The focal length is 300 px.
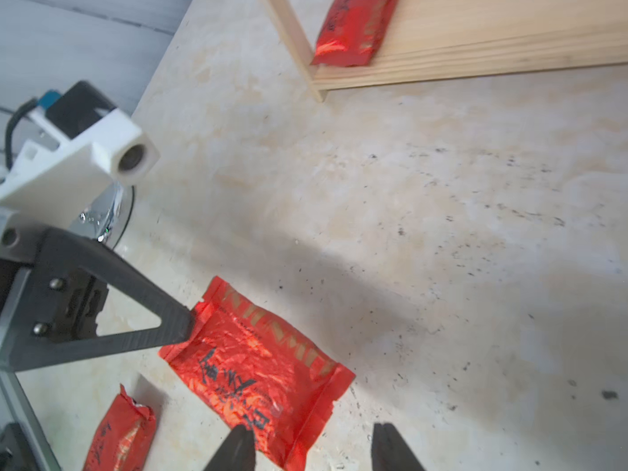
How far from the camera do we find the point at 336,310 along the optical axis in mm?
221

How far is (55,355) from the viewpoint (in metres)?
0.132

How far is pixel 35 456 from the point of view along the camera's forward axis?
12.46 inches

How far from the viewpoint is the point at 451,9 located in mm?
247

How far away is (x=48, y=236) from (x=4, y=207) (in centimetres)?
2.1

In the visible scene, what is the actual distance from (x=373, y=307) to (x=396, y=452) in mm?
139

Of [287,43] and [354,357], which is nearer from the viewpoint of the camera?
[354,357]

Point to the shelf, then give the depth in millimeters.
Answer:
(541,33), 202 millimeters

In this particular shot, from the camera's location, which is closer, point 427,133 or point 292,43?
point 427,133

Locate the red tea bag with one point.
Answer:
(257, 373)

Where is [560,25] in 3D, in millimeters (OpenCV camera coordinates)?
(155, -122, 198)

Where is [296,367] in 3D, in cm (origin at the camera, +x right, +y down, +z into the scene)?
(-0.8, 5.7, 13.5)

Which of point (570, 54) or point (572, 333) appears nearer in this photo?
point (572, 333)

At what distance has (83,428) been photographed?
0.305 m

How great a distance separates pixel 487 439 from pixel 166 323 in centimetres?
17.9

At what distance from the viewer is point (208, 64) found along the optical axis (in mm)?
444

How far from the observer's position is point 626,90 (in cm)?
18.7

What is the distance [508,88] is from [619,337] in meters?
0.164

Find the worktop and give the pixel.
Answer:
[493,252]

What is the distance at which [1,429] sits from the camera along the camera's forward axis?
1.197 ft
